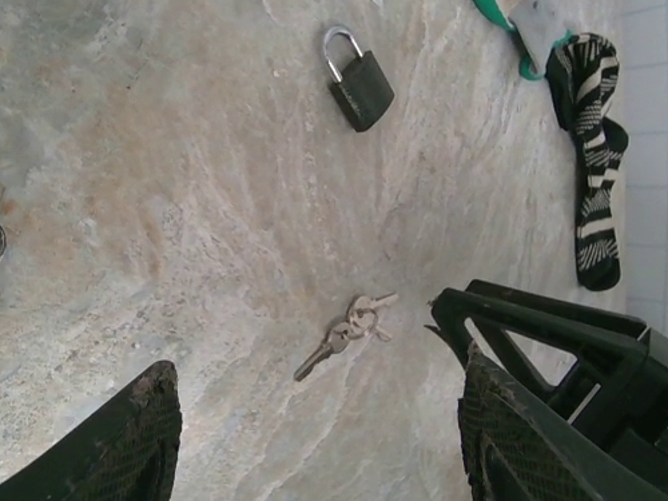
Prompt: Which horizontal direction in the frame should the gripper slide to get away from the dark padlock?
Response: Left

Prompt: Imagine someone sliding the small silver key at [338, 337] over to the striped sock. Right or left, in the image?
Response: Right

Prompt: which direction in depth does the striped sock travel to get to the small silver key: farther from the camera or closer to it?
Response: Closer

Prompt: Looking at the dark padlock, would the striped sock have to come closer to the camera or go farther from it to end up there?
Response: Closer

